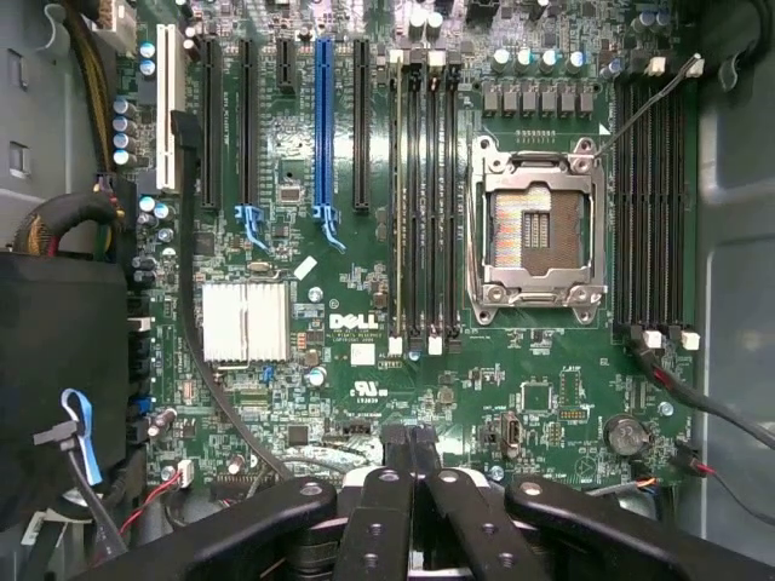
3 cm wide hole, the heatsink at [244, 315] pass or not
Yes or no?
no

